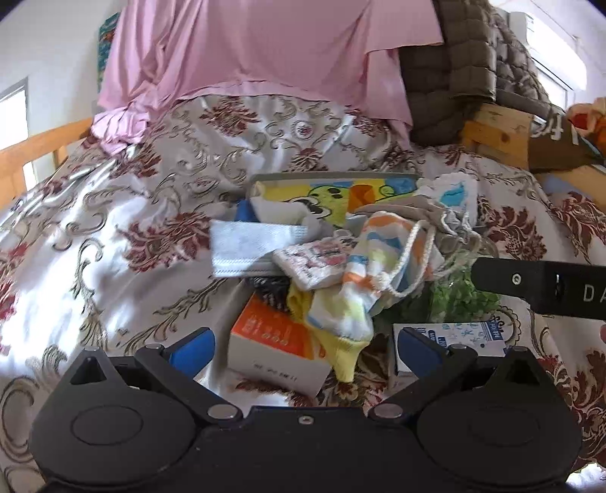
> Camera-to-point at (164, 247) range? I need it in m. Digits only.
0.347
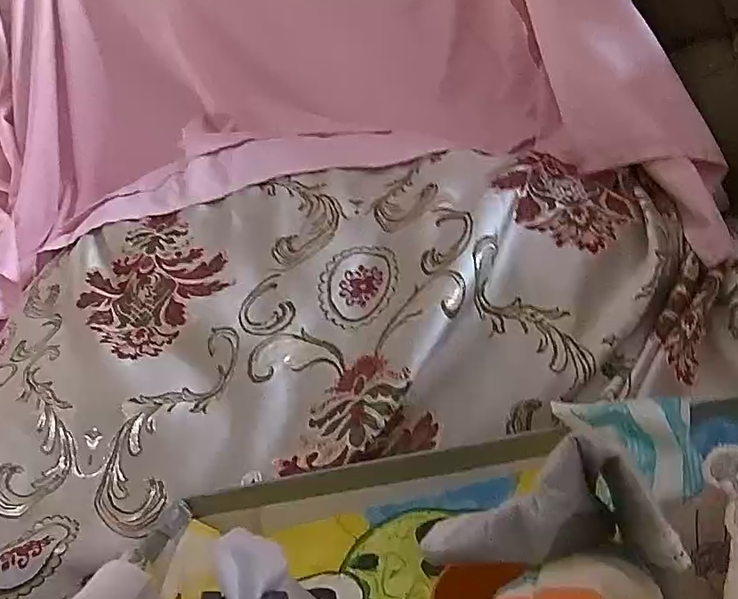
> Camera-to-point at (199, 427) range? I need it in m. Digits only.
0.434
